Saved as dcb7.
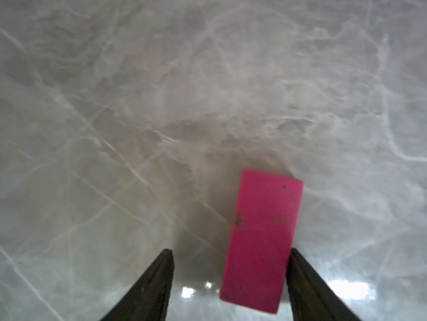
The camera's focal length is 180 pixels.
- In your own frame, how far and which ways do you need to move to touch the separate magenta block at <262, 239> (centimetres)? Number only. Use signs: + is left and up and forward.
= [-1.6, +1.9, -0.3]
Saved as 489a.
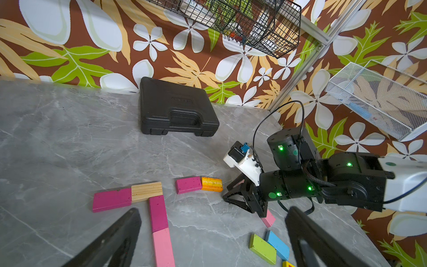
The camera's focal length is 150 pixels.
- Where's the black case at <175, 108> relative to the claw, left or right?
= left
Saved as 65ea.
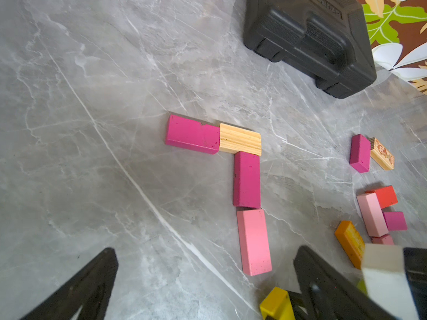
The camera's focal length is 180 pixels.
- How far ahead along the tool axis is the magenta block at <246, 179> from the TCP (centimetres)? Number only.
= 11.7
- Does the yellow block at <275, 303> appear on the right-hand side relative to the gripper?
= yes
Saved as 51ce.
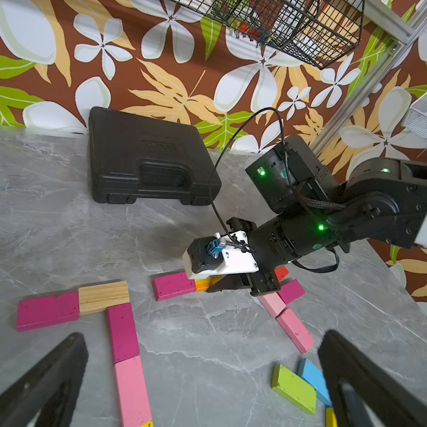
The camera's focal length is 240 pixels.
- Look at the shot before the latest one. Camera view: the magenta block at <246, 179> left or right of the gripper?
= right
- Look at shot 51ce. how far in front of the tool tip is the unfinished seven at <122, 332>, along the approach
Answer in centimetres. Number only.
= 13.4
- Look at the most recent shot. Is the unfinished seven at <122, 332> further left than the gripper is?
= yes
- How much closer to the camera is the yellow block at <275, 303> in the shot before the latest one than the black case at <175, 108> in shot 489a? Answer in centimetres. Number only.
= 25.7
